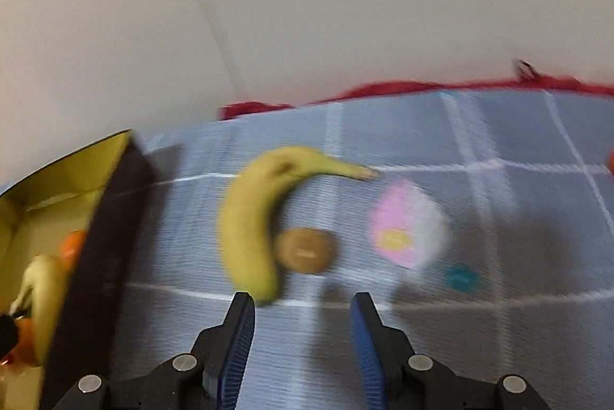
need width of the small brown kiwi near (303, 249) 0.03m.
